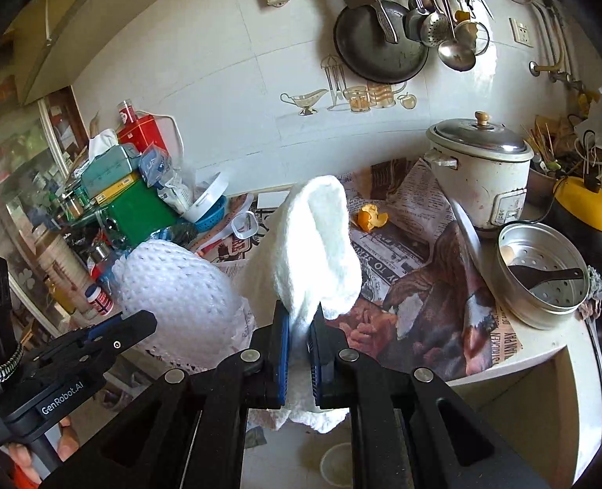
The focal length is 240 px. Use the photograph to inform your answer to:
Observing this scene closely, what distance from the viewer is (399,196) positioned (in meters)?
0.545

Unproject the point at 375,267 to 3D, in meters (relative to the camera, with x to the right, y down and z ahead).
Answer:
(0.143, 0.044, 0.446)

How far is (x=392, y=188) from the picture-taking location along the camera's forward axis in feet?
2.118

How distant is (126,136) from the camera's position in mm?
593

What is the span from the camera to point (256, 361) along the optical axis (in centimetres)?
7.2

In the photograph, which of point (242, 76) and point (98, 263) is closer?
point (98, 263)

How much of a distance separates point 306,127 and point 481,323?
2.045ft

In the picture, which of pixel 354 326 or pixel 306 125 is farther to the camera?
pixel 306 125

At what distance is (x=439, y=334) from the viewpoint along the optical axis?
302 mm

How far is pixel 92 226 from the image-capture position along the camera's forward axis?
56.7 cm

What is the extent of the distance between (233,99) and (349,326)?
65.5 centimetres

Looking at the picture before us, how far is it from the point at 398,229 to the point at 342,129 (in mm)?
318

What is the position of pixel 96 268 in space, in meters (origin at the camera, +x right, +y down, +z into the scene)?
(-0.571, 0.064, 0.491)

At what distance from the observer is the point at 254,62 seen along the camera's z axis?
1.672 ft

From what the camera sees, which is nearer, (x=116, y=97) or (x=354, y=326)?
(x=354, y=326)

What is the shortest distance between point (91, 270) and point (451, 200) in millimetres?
905

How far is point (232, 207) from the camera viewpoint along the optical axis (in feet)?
2.465

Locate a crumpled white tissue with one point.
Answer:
(320,241)
